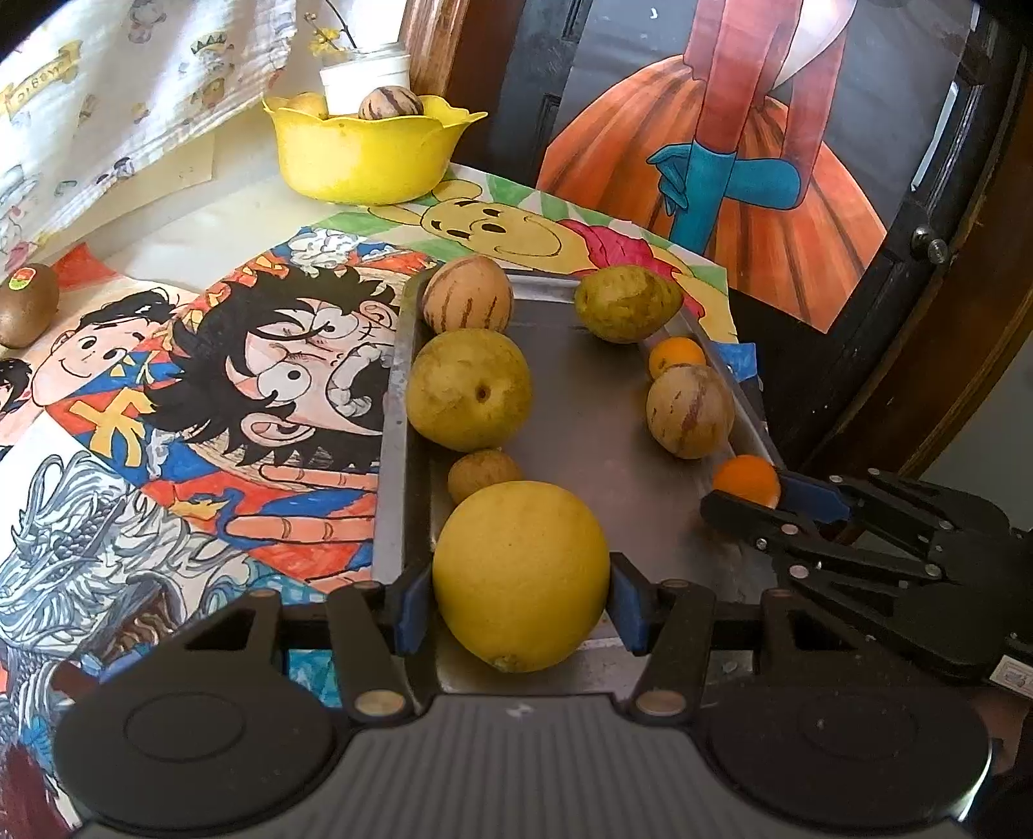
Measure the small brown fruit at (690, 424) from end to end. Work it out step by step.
Real span ≈ 4.7 cm
Opposite edges: (690, 364), (690, 458)
Apparent span = 458 − 364 = 94 px
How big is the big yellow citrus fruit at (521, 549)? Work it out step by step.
Real span ≈ 5.5 cm
Opposite edges: (521, 481), (521, 671)
Apparent span = 671 − 481 = 190 px
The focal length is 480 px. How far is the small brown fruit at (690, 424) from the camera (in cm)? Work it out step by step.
Depth = focal length × real span ÷ apparent span = 480 × 4.7 ÷ 94 = 24.0 cm
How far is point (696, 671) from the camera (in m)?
0.066
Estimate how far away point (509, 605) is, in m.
0.118
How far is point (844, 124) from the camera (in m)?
0.489
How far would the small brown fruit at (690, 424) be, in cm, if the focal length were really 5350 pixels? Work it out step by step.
Depth = focal length × real span ÷ apparent span = 5350 × 4.7 ÷ 94 = 267.5 cm
